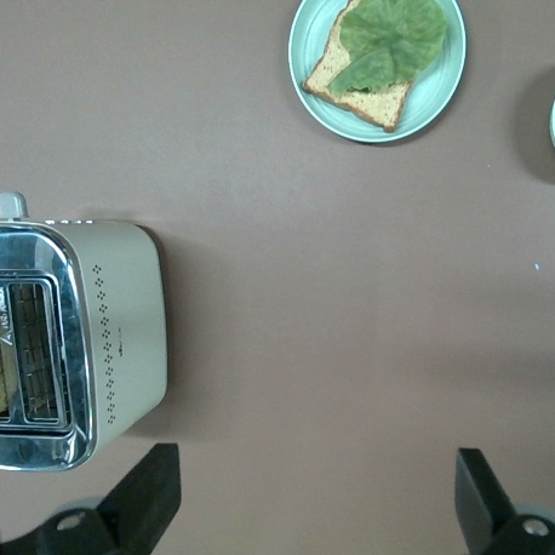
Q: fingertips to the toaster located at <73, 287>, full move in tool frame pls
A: left: 252 millimetres, up: 45 millimetres, forward: 285 millimetres
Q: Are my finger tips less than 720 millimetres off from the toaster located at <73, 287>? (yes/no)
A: yes
